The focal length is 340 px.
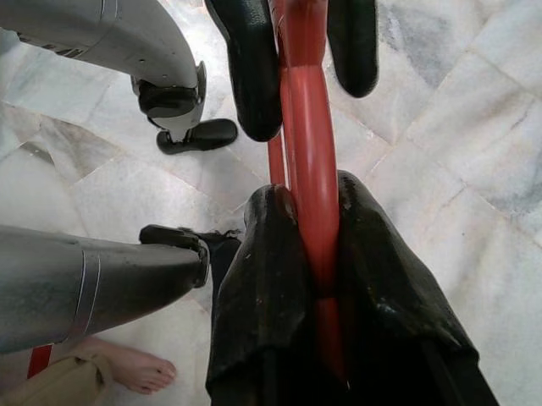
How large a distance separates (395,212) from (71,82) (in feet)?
2.71

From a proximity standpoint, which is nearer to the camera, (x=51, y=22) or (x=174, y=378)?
(x=51, y=22)

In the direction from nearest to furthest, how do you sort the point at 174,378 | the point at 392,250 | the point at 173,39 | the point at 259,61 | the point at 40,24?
the point at 392,250 → the point at 259,61 → the point at 40,24 → the point at 173,39 → the point at 174,378

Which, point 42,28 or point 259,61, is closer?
point 259,61

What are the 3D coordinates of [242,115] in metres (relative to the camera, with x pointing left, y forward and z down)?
(0.008, 0.101, -0.025)

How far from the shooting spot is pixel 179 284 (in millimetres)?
378

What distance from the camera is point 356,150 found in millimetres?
780

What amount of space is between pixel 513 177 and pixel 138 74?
2.651ft

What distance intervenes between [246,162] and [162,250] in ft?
1.40

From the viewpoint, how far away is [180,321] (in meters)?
0.77

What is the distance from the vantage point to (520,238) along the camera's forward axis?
761 mm

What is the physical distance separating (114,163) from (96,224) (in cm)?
14.6

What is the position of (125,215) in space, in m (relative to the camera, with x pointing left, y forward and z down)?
(0.332, 0.777, 0.039)

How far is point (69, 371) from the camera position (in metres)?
0.62

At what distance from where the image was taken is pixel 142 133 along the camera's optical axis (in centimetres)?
79.5

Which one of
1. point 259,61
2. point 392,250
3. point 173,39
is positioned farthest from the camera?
point 173,39

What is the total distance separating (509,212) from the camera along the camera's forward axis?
0.77 meters

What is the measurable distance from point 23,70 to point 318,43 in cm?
101.7

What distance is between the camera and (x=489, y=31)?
0.81m

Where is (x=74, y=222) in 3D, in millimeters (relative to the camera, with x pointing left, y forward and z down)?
(455, 783, 55)

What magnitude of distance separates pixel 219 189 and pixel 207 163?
0.07 meters

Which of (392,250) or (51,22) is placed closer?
(392,250)

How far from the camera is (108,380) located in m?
0.69
